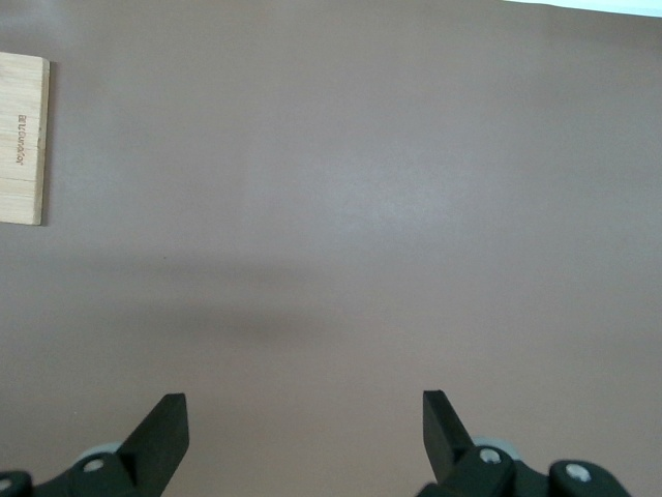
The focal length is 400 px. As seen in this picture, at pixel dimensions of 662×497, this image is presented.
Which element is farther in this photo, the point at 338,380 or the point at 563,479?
the point at 338,380

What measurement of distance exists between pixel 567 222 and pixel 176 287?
605 millimetres

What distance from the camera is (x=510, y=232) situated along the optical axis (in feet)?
2.006

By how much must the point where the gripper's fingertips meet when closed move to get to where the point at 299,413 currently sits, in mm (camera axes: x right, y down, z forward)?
(-42, 191, 450)

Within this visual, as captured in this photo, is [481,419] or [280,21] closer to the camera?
[280,21]

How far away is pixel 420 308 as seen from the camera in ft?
2.010

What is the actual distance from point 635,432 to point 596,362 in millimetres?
132

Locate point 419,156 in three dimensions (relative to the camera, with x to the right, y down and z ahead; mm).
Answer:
(129, -140, 601)

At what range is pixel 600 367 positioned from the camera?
0.627m

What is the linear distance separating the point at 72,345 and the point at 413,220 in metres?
0.546

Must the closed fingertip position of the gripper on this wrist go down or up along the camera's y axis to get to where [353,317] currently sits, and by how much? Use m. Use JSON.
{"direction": "down", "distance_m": 0.042}

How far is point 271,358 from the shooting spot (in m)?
0.608

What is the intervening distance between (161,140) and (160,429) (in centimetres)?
54.7

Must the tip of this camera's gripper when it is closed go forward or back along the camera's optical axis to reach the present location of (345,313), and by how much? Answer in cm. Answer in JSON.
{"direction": "forward", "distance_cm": 44.5}

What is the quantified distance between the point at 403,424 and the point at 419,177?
381mm

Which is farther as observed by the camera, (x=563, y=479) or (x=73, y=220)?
(x=73, y=220)

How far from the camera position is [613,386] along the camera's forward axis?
2.064ft

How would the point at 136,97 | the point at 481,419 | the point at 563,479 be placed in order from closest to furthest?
the point at 563,479, the point at 136,97, the point at 481,419

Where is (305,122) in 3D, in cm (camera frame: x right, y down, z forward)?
(-4.1, -18.9, 59.3)

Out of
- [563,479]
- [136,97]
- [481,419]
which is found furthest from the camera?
[481,419]

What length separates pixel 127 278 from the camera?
1.952 ft

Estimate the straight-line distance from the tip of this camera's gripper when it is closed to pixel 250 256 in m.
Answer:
0.453

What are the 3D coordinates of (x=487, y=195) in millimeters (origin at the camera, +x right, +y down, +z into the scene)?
(235, -84, 608)

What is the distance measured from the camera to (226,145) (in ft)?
1.940

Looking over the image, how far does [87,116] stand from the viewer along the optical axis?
582 millimetres

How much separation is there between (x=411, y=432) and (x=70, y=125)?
2.263 feet

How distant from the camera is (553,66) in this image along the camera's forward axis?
601mm
